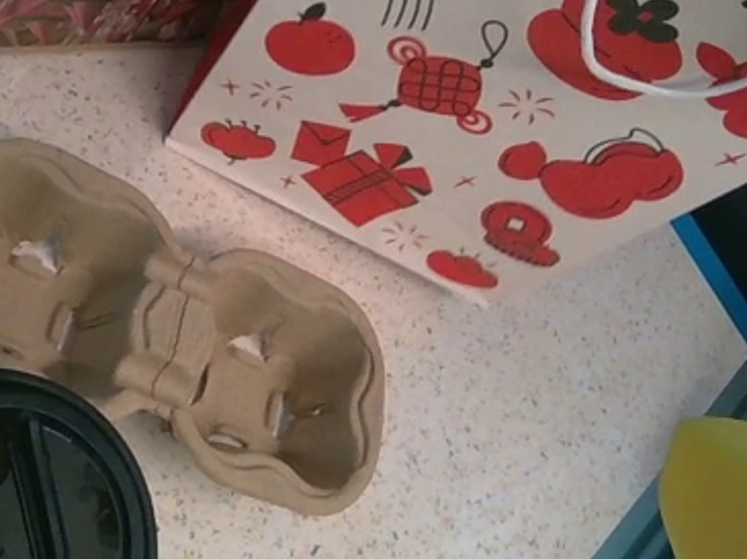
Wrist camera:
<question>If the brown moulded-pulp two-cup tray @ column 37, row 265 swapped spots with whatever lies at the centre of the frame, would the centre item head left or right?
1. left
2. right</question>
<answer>1.</answer>
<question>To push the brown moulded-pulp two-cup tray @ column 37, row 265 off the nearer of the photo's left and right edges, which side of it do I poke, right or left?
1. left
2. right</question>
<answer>2.</answer>
